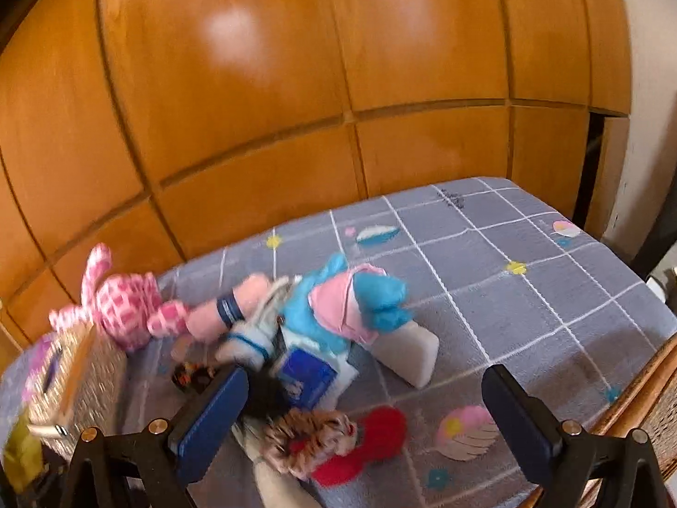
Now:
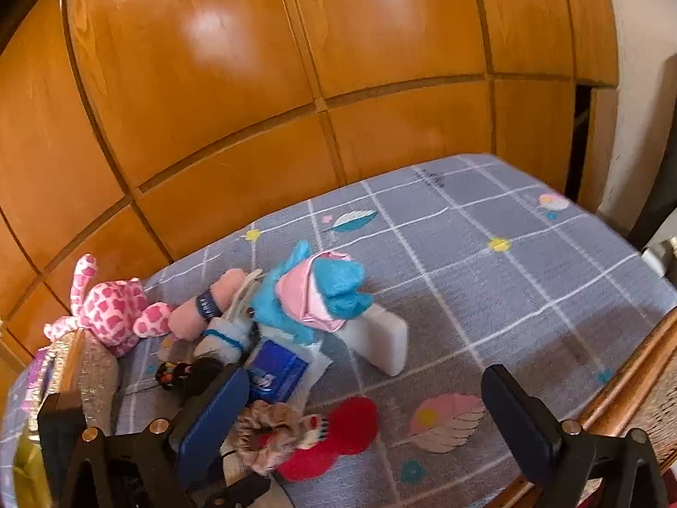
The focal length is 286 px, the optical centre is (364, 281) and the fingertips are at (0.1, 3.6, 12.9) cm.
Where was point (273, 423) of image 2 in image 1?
[310, 430]
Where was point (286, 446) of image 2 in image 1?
[317, 452]
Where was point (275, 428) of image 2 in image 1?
[309, 436]
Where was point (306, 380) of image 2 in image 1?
[334, 389]
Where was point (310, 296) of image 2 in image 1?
[348, 307]
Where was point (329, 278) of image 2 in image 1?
[376, 292]
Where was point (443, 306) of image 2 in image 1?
[465, 324]
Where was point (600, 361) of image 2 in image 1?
[607, 379]
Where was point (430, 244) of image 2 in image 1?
[451, 263]
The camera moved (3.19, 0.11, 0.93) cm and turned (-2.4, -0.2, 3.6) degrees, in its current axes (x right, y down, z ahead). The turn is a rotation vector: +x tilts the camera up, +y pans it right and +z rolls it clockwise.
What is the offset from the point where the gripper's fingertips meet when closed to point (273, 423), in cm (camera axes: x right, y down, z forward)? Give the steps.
In image 1: (310, 430)
Lens distortion: too large to triangulate
Depth by eye ≈ 17.3 cm
Right of the camera ≈ -6.3 cm
Down from the camera ≈ 9.8 cm
Offset = (right, down, depth) - fingertips = (-6.3, 9.8, 17.3) - (0.1, 3.6, 12.9) = (-6.4, 6.2, 4.4) cm
Between the fingers? no
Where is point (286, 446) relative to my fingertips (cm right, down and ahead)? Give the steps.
In image 1: (317, 452)
Lens distortion: too large to triangulate
Depth by eye ≈ 16.1 cm
Right of the camera ≈ -5.1 cm
Down from the camera ≈ 10.9 cm
Offset = (right, down, depth) - fingertips = (-5.1, 10.9, 16.1) - (0.1, 3.6, 12.9) = (-5.2, 7.3, 3.2) cm
Between the fingers? no
